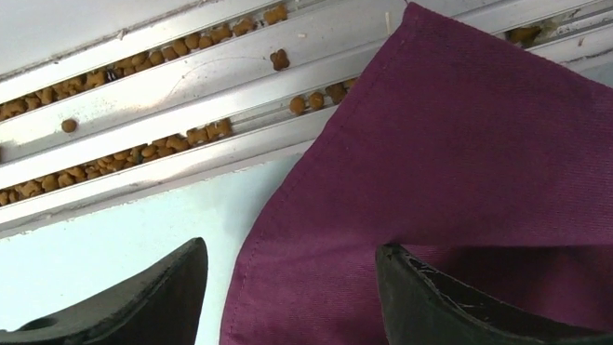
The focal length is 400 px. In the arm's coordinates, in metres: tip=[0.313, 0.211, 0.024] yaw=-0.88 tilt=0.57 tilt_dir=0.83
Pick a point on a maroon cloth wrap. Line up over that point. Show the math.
Maroon cloth wrap: at (486, 161)
Where the gripper would land: (291, 240)
Offset right in the picture ≈ 0.064 m
Offset up in the picture ≈ 0.034 m
Picture right, in the arm's axes = (cos(yaw), sin(yaw)) = (cos(-0.88), sin(-0.88)) = (0.637, -0.771)
Picture up, in the arm's axes = (-sin(yaw), cos(yaw)) = (0.771, 0.637)
Move = offset right · picture right + offset up · picture up = 0.064 · (0.637, -0.771) + 0.034 · (0.771, 0.637) = (0.067, -0.028) m
Target = tip + move = (0.313, 0.211) + (0.067, -0.028) = (0.380, 0.183) m
Distance to move = √(0.067² + (-0.028)²) = 0.073 m
Already lined up (within 0.02 m)? 0.073 ≥ 0.02, so no
